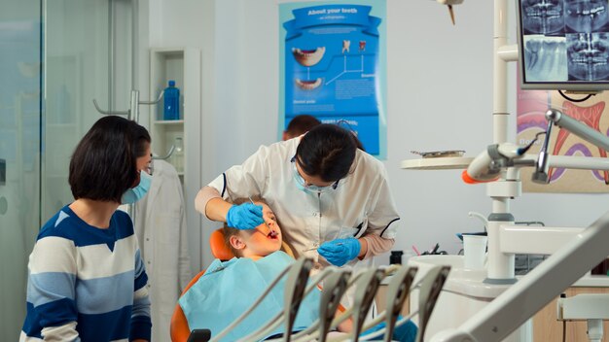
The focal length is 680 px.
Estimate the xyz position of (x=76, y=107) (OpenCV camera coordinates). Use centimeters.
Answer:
(-110, -31, 327)

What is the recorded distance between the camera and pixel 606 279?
3.08 m

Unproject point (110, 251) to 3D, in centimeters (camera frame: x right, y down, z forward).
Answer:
(-51, 21, 177)

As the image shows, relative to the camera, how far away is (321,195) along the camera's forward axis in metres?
2.39

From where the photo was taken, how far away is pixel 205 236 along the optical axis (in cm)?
379

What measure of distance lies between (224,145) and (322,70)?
0.72 m

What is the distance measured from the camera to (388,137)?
380 centimetres

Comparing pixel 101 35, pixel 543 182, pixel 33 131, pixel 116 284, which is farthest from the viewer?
pixel 101 35

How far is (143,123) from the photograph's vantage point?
148 inches

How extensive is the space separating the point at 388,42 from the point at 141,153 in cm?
231

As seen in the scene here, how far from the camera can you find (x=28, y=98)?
9.42 feet

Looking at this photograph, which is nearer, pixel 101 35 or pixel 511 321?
pixel 511 321

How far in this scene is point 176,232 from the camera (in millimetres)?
3596

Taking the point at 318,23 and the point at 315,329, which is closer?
the point at 315,329

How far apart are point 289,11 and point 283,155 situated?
178 cm

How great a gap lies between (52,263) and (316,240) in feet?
3.31

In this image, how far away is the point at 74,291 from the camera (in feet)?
5.50

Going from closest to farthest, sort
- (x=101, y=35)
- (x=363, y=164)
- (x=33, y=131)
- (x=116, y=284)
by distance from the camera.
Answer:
1. (x=116, y=284)
2. (x=363, y=164)
3. (x=33, y=131)
4. (x=101, y=35)

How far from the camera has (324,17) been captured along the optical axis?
3.90m

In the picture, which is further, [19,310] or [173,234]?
[173,234]

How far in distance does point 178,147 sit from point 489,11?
1.87 m

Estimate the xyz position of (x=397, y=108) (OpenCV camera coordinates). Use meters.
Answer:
(0.52, -0.35, 3.79)

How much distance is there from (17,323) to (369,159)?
162 cm
